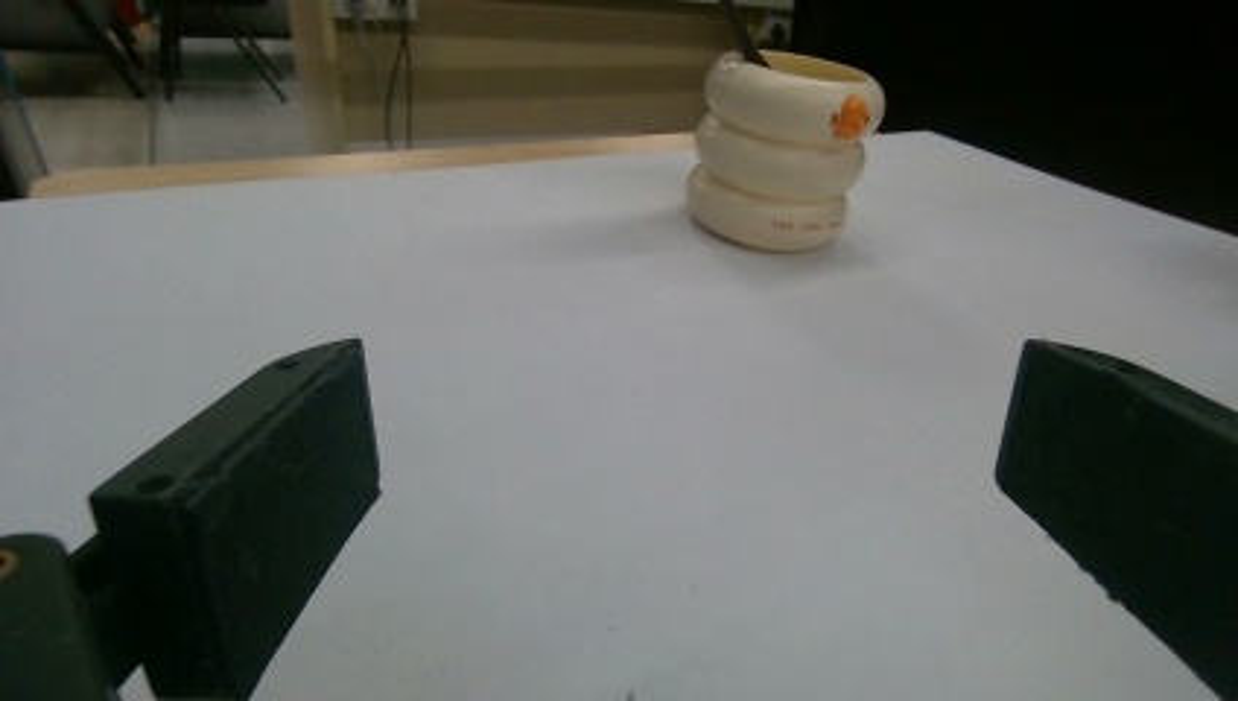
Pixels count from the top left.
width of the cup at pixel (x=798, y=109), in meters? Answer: It measures about 0.098 m.
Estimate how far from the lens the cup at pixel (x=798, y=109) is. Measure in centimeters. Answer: That's 33.4 cm.
